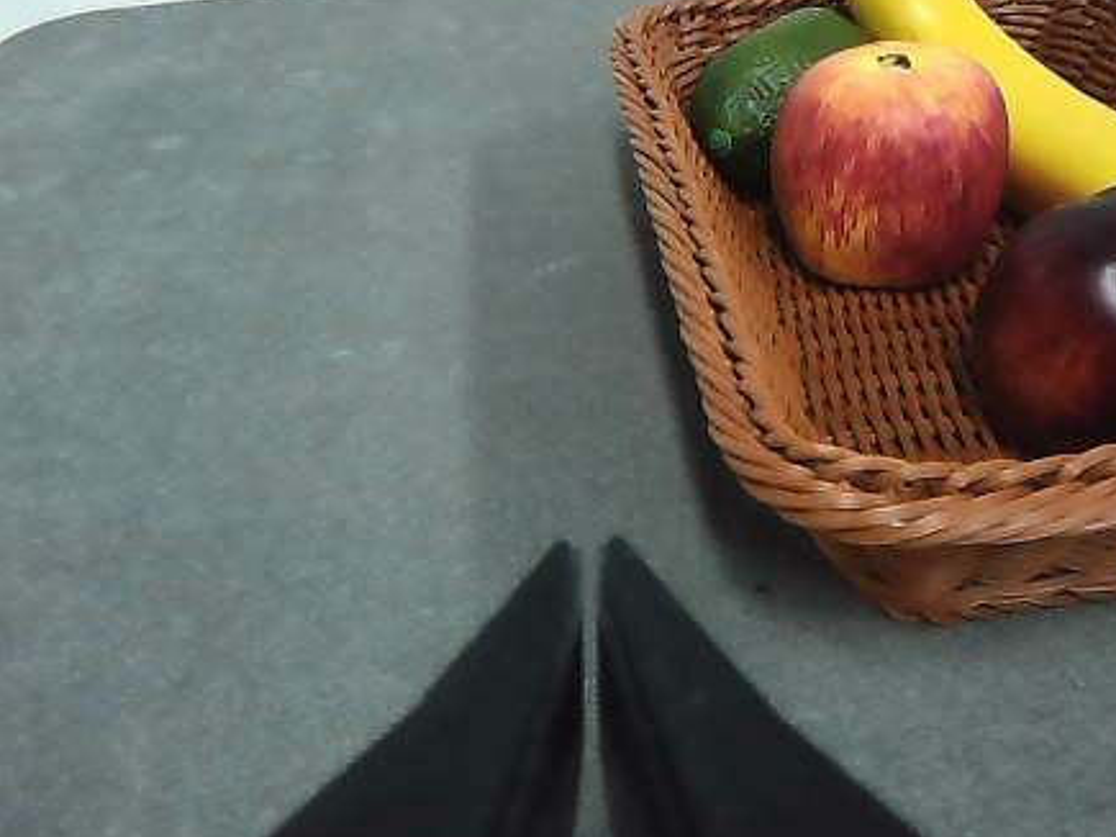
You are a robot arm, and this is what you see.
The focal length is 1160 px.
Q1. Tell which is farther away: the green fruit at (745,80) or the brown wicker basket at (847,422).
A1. the green fruit

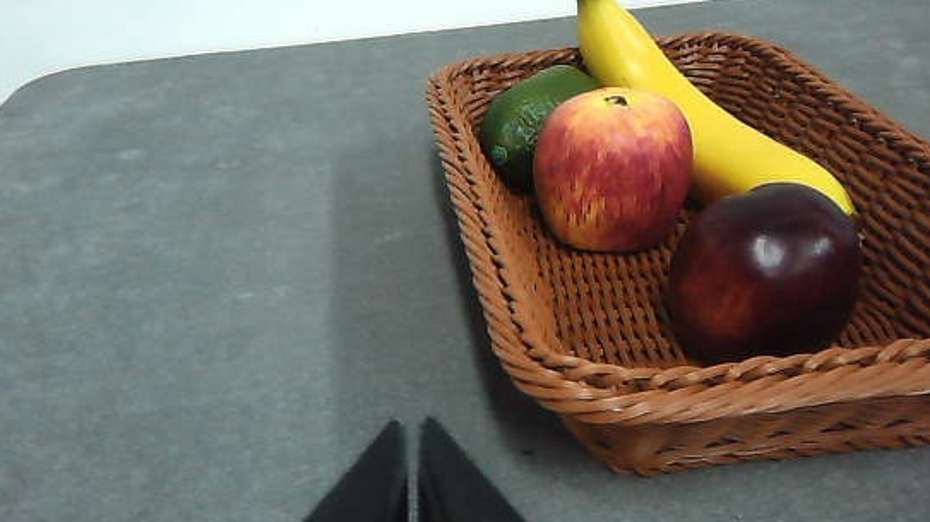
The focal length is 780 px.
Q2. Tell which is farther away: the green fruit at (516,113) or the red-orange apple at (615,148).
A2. the green fruit

